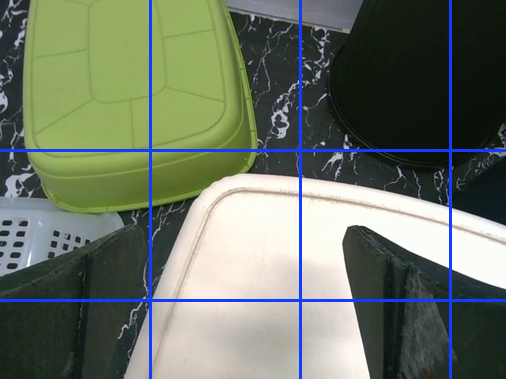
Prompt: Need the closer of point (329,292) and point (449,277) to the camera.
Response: point (449,277)

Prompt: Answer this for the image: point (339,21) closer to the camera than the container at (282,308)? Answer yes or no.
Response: no

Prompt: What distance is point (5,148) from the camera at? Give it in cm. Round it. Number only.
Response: 45

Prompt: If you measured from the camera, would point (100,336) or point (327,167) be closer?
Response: point (100,336)

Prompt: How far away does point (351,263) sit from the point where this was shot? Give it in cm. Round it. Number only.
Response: 14

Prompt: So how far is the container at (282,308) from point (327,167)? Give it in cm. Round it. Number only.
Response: 27

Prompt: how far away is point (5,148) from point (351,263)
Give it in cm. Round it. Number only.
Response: 49

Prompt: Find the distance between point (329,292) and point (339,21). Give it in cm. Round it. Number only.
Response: 45

